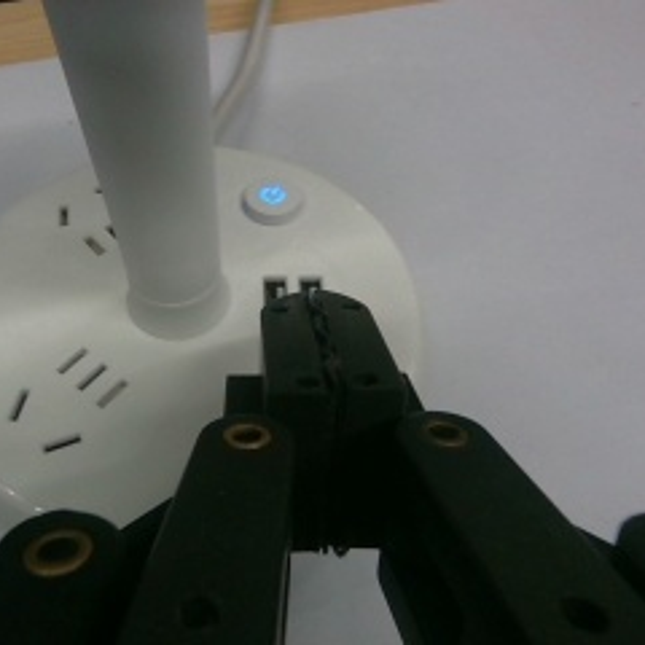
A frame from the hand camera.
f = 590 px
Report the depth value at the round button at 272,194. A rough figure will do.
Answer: 6in.
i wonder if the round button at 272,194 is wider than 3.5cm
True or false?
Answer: False.
